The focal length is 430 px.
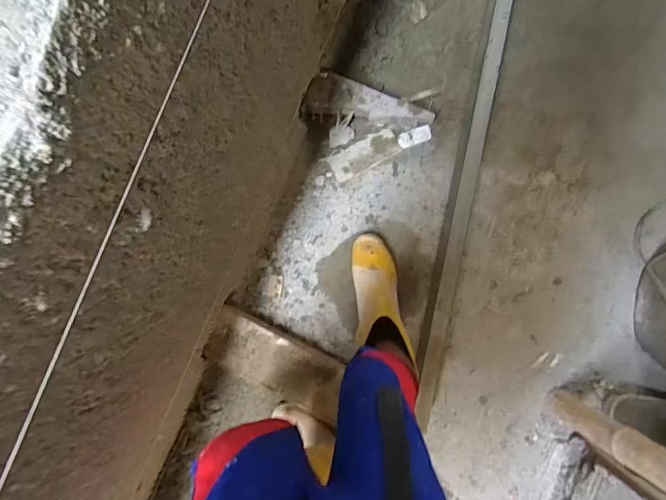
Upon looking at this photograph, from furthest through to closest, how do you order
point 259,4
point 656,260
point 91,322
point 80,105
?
point 656,260, point 259,4, point 91,322, point 80,105

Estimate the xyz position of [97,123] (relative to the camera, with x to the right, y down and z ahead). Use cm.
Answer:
(-18.3, -9.8, 33.9)

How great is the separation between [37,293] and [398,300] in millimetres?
855

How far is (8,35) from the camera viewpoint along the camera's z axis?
0.273 m

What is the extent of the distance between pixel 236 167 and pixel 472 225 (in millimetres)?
679

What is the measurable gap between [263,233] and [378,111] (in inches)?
16.15

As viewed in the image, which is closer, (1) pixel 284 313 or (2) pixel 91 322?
(2) pixel 91 322

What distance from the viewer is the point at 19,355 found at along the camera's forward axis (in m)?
0.360

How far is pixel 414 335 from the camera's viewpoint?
110.4 centimetres

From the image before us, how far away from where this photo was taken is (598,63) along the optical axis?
114.5 centimetres

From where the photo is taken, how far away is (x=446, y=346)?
3.677 ft

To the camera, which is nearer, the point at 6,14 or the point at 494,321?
the point at 6,14

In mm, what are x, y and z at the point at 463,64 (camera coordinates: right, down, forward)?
(338, -481, 1131)

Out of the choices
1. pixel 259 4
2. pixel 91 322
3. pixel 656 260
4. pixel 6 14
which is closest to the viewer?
pixel 6 14

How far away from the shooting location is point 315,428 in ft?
3.291

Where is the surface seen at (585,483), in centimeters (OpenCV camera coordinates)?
(54.9, 50.7, 94.3)

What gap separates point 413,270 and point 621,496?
0.618 metres

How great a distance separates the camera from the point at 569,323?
1111mm

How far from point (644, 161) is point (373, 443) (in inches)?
42.61

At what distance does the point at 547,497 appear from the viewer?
1.074 m

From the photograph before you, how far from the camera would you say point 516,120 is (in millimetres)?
1116

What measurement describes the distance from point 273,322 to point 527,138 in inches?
31.66
